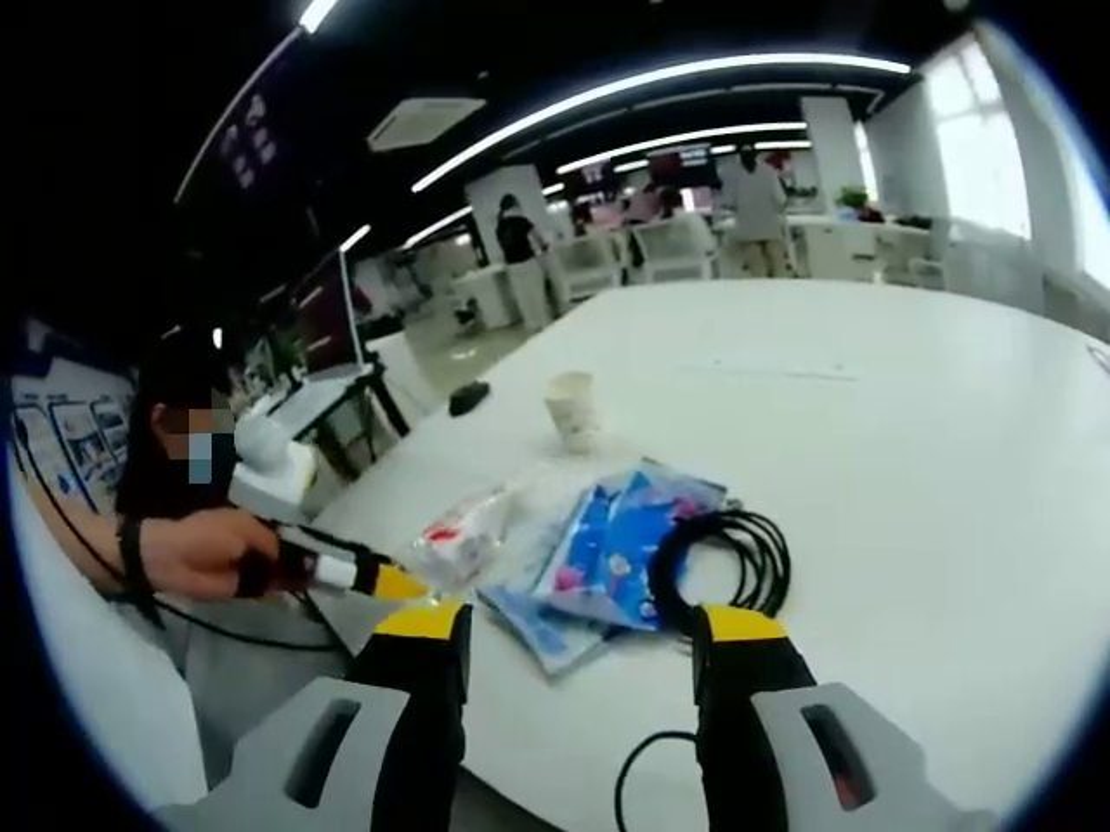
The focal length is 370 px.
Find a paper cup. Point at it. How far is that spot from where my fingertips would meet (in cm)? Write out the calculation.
Where the fingertips would meet: pixel (602, 580), depth ≈ 12.8 cm
Paper cup: pixel (568, 397), depth ≈ 40.4 cm
Forward = object depth - fingertip depth = 40.4 - 12.8 = 27.6 cm
Right of the fingertips ≈ -1.6 cm
Down from the fingertips ≈ -9.2 cm
Distance = √(forward² + right² + down²) = √(27.6² + (-1.6)² + (-9.2)²) = 29.1 cm
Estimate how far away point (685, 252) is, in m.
2.267
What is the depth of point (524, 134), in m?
3.618
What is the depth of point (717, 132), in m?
3.206
